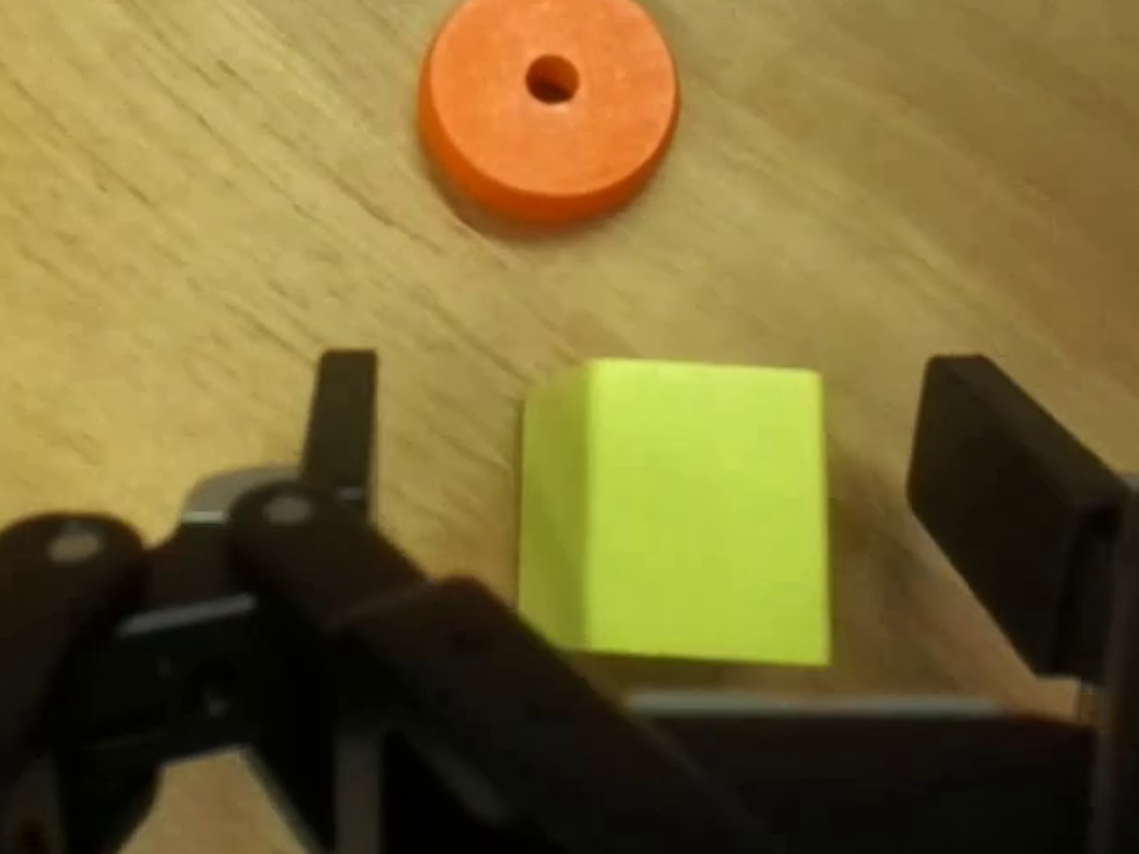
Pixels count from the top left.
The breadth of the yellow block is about 0.040 m.
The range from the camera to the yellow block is 0.150 m.
